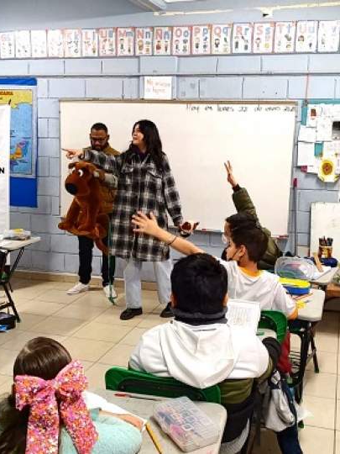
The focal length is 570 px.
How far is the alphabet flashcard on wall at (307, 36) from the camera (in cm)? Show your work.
Edges: (306, 20), (306, 52)
Real size: about 26.7 cm
Apparent size = 52 - 20 = 32 px
Distance = focal length * real size / apparent size = 570 * 26.7 / 32 = 475.6 cm
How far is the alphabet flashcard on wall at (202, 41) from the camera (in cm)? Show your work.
Edges: (201, 25), (201, 54)
Real size: about 25.9 cm
Apparent size = 54 - 25 = 29 px
Distance = focal length * real size / apparent size = 570 * 25.9 / 29 = 509.1 cm
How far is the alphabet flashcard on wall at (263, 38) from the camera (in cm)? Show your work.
Edges: (263, 22), (263, 53)
Real size: about 26.6 cm
Apparent size = 53 - 22 = 31 px
Distance = focal length * real size / apparent size = 570 * 26.6 / 31 = 489.1 cm
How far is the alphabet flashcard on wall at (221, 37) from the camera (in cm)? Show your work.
Edges: (221, 24), (220, 54)
Real size: about 26.3 cm
Apparent size = sqrt((221 - 220)^2 + (54 - 24)^2) = 30 px
Distance = focal length * real size / apparent size = 570 * 26.3 / 30 = 499.7 cm
